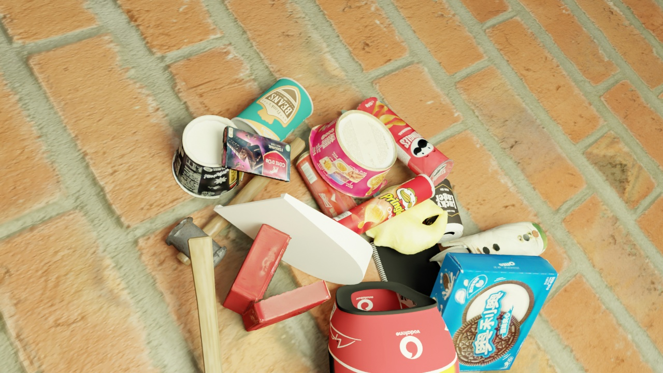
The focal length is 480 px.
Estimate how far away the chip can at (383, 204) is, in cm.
89.8
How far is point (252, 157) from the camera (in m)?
0.844
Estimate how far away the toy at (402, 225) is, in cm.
95.1
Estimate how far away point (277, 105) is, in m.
0.901
